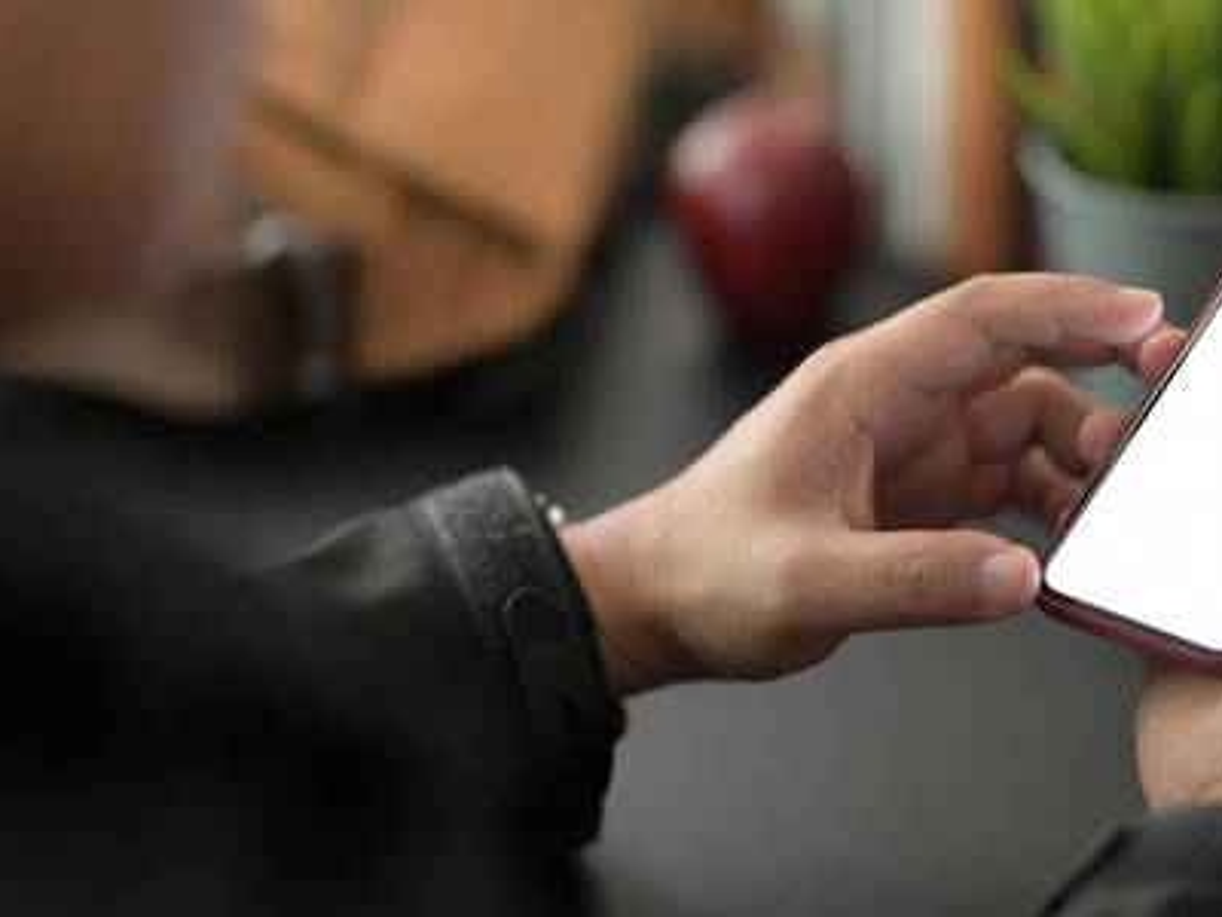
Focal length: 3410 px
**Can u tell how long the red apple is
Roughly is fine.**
9 cm.

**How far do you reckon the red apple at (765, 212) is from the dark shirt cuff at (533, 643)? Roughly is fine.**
36 cm.

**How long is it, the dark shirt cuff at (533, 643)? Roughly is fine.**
10 cm.

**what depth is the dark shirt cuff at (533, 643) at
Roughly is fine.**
88 cm.

